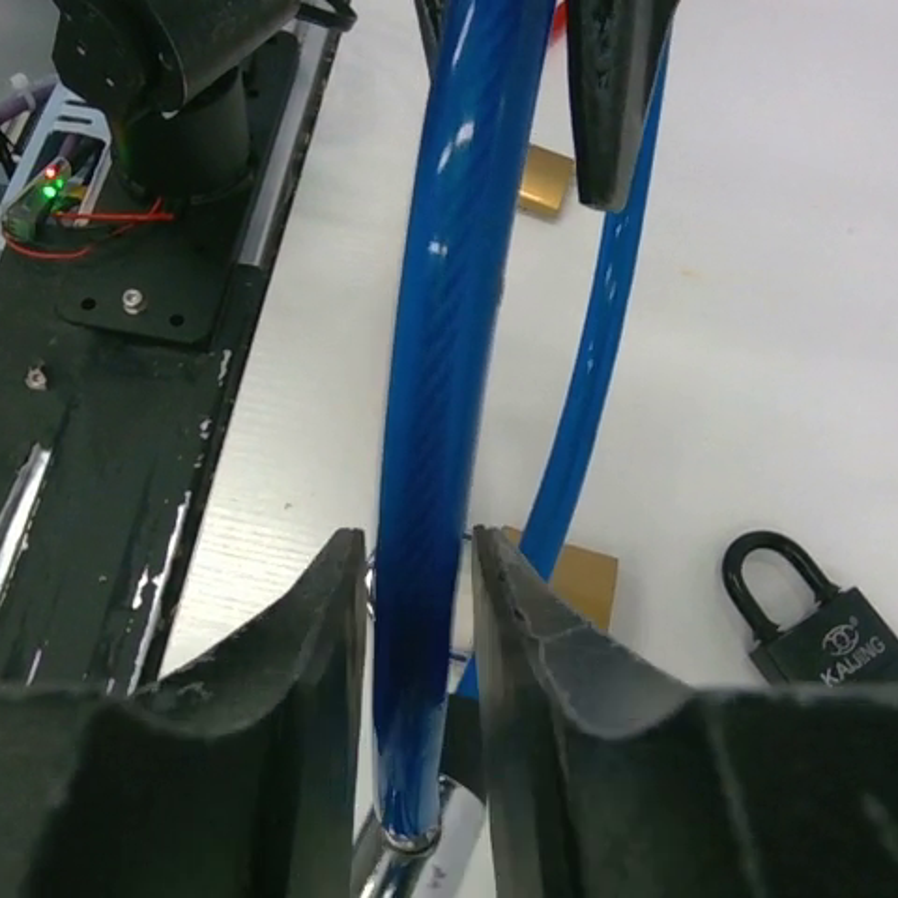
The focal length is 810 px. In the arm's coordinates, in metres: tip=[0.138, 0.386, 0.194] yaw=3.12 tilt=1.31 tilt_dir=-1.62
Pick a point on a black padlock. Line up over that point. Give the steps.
Black padlock: at (839, 650)
Spot straight below the gripper: (421, 542)
Offset right in the picture: about 0.181 m
Offset up in the picture: about 0.013 m (measured parallel to the ground, though from here the point appears below the landing spot)
Picture right, in the arm's axes = (cos(yaw), sin(yaw)) = (cos(3.12), sin(3.12)) = (-1.000, 0.022)
Picture up, in the arm's axes = (-sin(yaw), cos(yaw)) = (-0.022, -1.000)
Move = offset right * picture right + offset up * picture up = 0.181 * (-1.000, 0.022) + 0.013 * (-0.022, -1.000) = (-0.181, -0.009) m
New position = tip + move = (0.138, 0.386) + (-0.181, -0.009) = (-0.043, 0.377) m
Length of the move = sqrt((-0.181)^2 + (-0.009)^2) = 0.181 m
Lined up before moving (within 0.02 m)? 0.181 >= 0.02, so no
